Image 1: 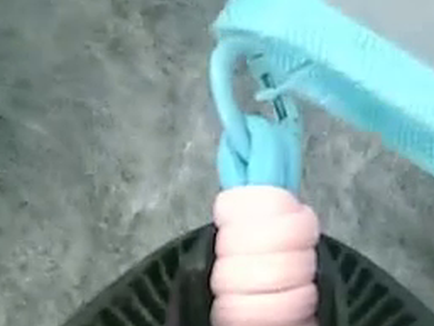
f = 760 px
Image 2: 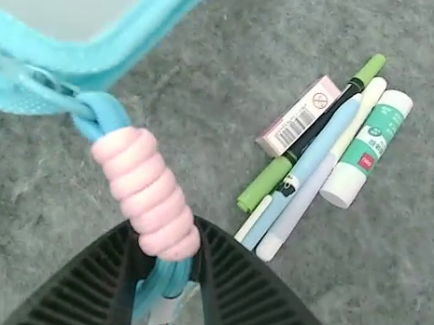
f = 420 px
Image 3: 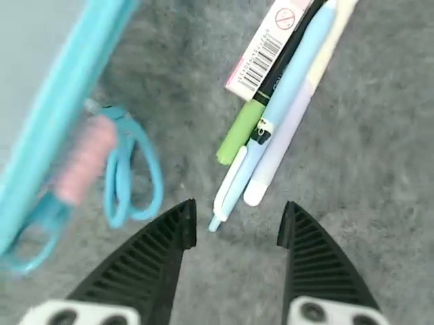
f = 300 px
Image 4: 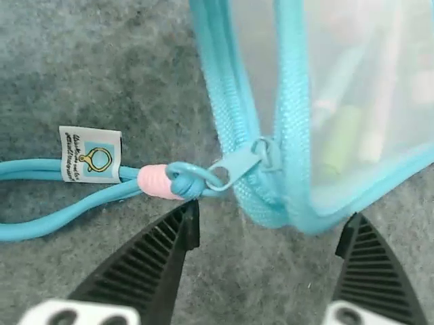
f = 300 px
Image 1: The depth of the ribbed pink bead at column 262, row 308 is 11.7cm.
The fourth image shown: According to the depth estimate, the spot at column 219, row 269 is 17.8cm from the camera.
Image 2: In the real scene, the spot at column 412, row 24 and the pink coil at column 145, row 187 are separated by 27.6cm, point to point.
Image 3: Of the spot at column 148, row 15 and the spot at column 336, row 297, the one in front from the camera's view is the spot at column 336, row 297.
